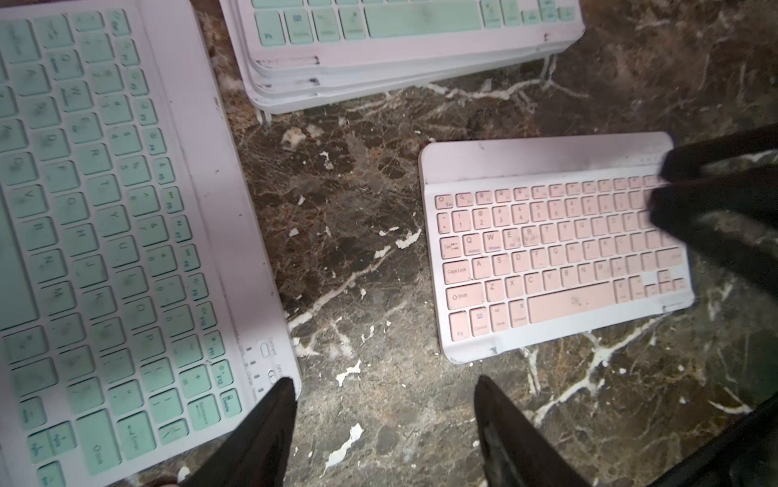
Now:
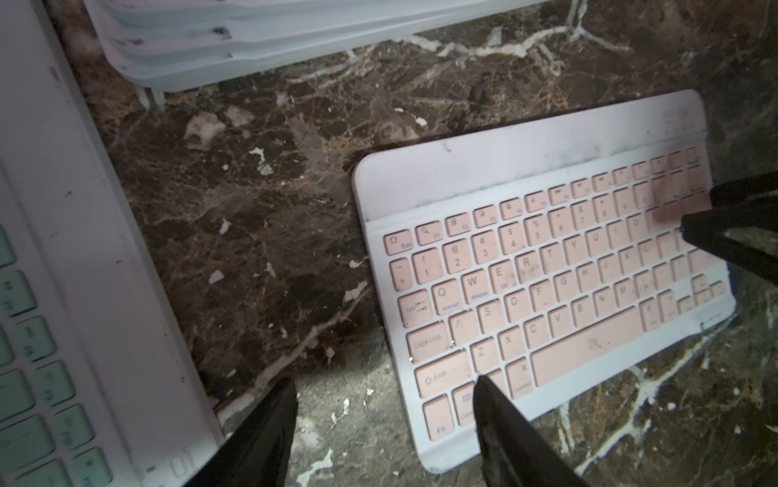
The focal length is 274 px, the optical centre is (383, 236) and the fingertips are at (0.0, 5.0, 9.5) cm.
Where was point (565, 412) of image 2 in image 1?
[533, 361]
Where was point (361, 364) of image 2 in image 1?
[383, 303]
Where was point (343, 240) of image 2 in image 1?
[376, 216]
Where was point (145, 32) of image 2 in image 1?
[273, 80]
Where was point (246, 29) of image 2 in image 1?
[329, 79]
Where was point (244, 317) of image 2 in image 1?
[309, 260]
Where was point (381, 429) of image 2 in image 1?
[395, 351]
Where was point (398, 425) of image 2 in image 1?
[407, 351]
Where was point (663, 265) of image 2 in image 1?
[634, 256]
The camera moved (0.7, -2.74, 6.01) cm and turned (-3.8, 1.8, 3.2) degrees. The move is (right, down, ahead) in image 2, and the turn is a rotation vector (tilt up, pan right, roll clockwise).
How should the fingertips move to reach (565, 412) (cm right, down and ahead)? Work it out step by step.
Same point in image 1: (533, 361)
Lens distortion: small
Corrected for the turn = (533, 361) rotated by (3.8, -1.8, -3.2) degrees = (524, 330)
Parallax in y = 330 - 412 = -82 px
Pixels from centre = 330 - 236 = 94 px
Depth = (focal length * move down - pixels from centre * move ahead) / parallax = (274 * (-2.74) - 94 * 6.01) / (-82) = (-750.76 - 564.94) / (-82) = -1315.7 / (-82) = 16.0 cm
Right of the camera: about 10.7 cm
Down from the camera: about 9.6 cm
From the fingertips = (right, down, depth) - fingertips = (10.7, 9.6, 16.0) - (0.0, 5.0, 9.5) = (10.7, 4.6, 6.5) cm
Would closing now pinch that exact spot? no
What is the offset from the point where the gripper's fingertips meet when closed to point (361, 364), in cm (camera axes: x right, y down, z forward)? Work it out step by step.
Same point in image 1: (383, 303)
Lens distortion: small
Corrected for the turn = (383, 303) rotated by (3.8, -1.8, -3.2) degrees = (378, 284)
Parallax in y = 284 - 364 = -80 px
Pixels from centre = 284 - 236 = 48 px
Depth = (focal length * move down - pixels from centre * move ahead) / parallax = (274 * (-2.74) - 48 * 6.01) / (-80) = (-750.76 - 288.48) / (-80) = -1039.24 / (-80) = 13.0 cm
Right of the camera: about -1.0 cm
Down from the camera: about 5.7 cm
From the fingertips = (right, down, depth) - fingertips = (-1.0, 5.7, 13.0) - (0.0, 5.0, 9.5) = (-1.0, 0.7, 3.5) cm
Would closing now pinch that exact spot? no
